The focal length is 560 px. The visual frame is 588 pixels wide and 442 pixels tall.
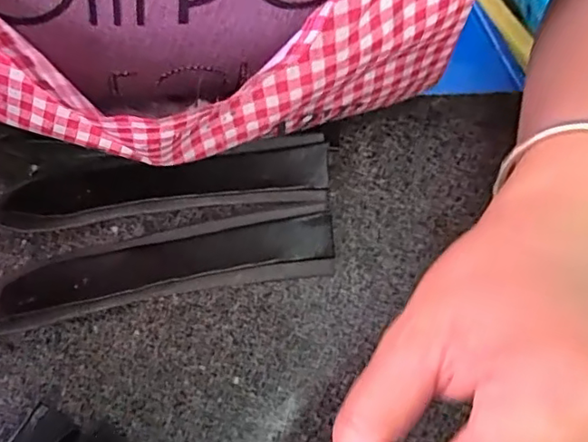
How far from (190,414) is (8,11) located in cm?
17.2

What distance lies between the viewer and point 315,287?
0.270 metres

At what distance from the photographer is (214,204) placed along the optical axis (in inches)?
11.03

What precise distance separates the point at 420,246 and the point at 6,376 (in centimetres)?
20.7

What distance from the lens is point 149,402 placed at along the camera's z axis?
234 millimetres

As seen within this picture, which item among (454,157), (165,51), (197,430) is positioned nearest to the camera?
(165,51)

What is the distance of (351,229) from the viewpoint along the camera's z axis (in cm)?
28.6

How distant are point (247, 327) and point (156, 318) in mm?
43

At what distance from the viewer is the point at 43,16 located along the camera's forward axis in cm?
18.7

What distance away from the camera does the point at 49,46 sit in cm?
19.5

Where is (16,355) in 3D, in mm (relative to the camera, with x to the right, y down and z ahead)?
(-127, 61, 234)

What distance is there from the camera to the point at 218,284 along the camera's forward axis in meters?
0.262

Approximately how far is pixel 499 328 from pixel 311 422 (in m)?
0.113

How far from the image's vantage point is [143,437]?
0.228 metres

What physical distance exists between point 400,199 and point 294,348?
0.096 m

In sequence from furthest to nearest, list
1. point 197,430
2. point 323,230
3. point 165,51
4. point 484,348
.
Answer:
1. point 323,230
2. point 197,430
3. point 165,51
4. point 484,348

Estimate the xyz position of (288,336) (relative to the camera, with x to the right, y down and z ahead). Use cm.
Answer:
(-0.3, 5.4, 25.8)

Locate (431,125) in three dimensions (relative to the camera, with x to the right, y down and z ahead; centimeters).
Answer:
(7.0, -4.8, 32.0)

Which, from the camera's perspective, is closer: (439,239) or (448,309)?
(448,309)

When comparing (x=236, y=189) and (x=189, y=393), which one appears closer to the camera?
(x=189, y=393)

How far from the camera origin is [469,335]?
0.167 m

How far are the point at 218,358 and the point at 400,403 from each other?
100mm

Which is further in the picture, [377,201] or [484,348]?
[377,201]
